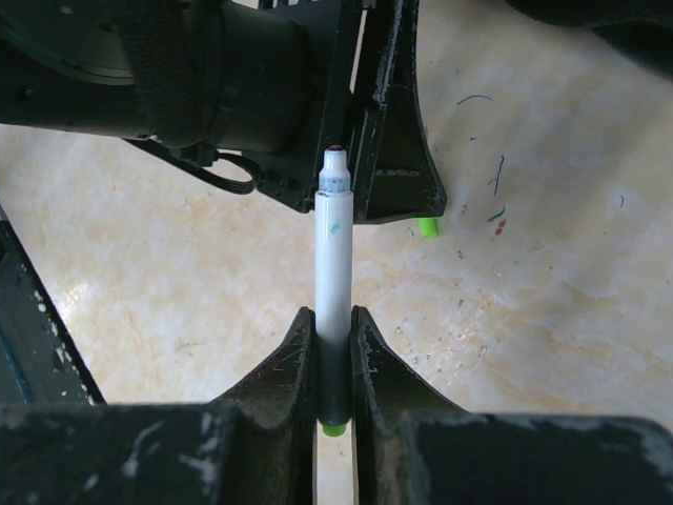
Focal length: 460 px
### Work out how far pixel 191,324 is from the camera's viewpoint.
35.9 centimetres

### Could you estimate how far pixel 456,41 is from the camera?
29.8 centimetres

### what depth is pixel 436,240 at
27.8 centimetres

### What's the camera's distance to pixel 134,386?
37.4 centimetres

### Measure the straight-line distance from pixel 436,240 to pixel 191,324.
20.3 centimetres

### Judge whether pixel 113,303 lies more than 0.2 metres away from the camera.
Yep

